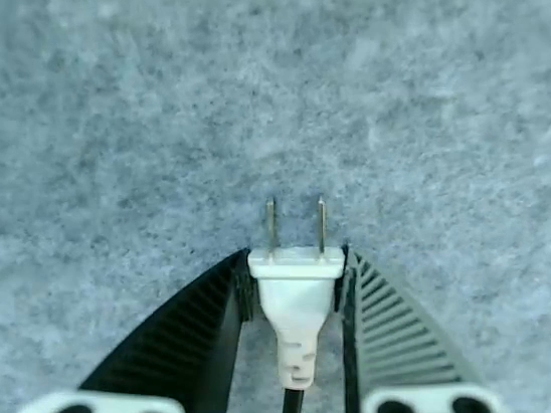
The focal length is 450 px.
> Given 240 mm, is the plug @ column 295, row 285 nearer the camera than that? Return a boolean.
True
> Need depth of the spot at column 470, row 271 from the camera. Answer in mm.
About 122 mm.
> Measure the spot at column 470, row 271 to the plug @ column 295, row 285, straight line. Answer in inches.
About 2 in.
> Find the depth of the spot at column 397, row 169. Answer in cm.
About 11 cm.
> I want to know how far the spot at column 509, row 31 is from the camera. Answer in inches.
About 4 in.
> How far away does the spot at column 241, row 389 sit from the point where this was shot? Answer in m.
About 0.15 m.
